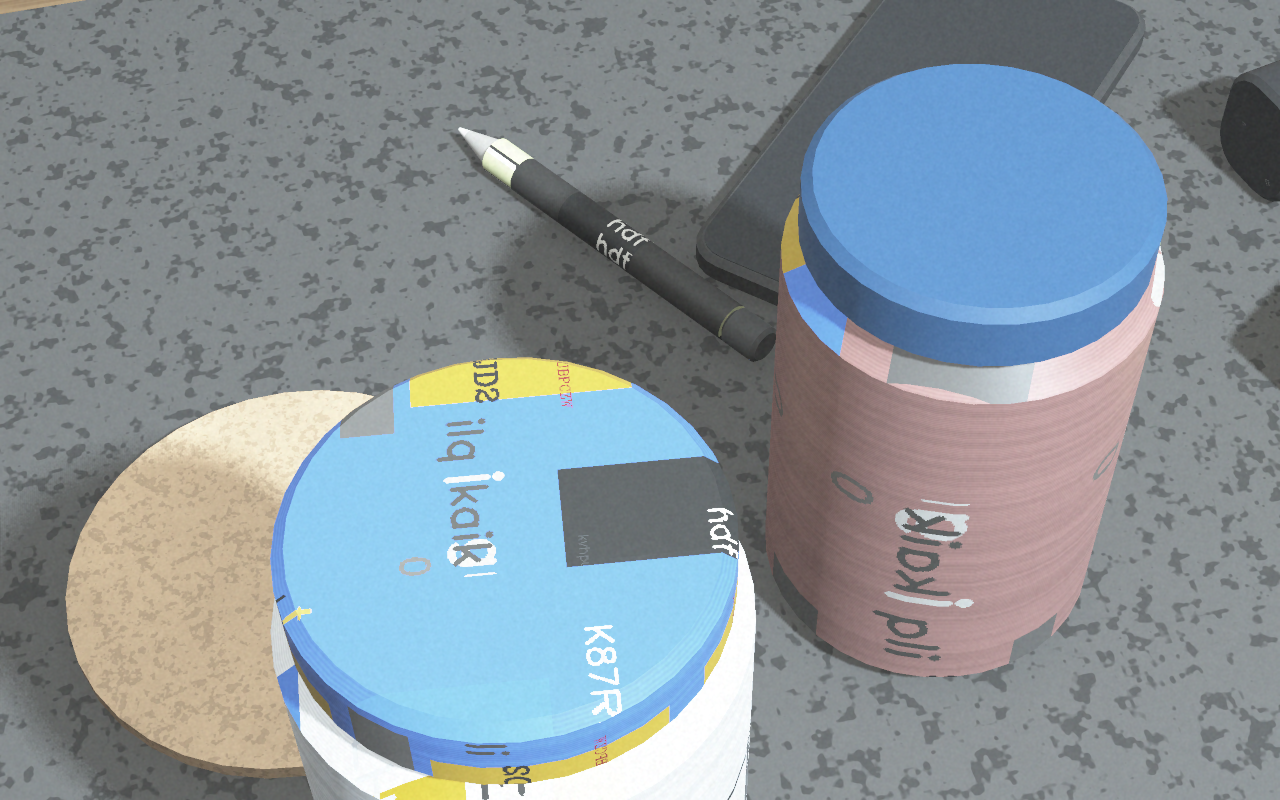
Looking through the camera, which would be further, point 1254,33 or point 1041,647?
point 1254,33

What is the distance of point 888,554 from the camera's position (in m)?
0.396

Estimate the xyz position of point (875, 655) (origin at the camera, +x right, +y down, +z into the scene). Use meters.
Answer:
(0.049, 0.053, 0.425)

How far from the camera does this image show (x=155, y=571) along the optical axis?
0.448 metres

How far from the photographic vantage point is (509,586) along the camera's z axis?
0.886ft

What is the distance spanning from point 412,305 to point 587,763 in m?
0.251

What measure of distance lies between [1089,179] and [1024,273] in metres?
0.026

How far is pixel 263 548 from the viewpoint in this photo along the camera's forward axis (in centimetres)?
45.2

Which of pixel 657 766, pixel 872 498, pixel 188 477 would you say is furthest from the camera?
pixel 188 477

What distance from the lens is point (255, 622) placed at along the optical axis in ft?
1.442

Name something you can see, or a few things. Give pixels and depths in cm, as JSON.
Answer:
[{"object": "pen", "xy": [625, 246], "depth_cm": 50.1}]

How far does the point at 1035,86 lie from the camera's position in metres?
0.376

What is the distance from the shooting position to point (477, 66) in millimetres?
556

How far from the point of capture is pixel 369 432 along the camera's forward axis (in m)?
0.287

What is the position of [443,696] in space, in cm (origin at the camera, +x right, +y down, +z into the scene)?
(-2.5, 3.8, 26.0)

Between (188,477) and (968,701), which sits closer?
(968,701)

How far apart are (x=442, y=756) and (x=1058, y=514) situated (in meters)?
0.167

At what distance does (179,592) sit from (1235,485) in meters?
0.239
